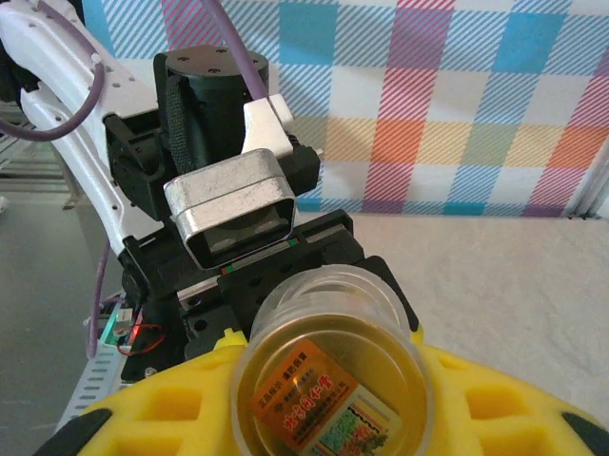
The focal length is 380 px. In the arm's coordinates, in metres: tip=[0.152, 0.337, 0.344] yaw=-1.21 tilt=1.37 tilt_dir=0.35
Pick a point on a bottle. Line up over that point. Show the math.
Bottle: at (333, 380)
Spot straight below the gripper: (306, 370)
Error right in the image ~ 0.004 m
Error up in the image ~ -0.013 m
Image right, in the arm's axes = (cos(yaw), sin(yaw)) = (cos(-1.21), sin(-1.21)) = (0.353, -0.936)
Image up, in the arm's axes = (-sin(yaw), cos(yaw)) = (0.936, 0.353)
Move = error right * image right + error up * image up = 0.004 * (0.353, -0.936) + (-0.013) * (0.936, 0.353) = (-0.011, -0.008) m
New position = tip + move = (0.152, 0.337) + (-0.011, -0.008) = (0.141, 0.329) m
Distance to move = sqrt((-0.011)**2 + (-0.008)**2) = 0.014 m
Lined up already (within 0.02 m)? 0.014 < 0.02, so yes
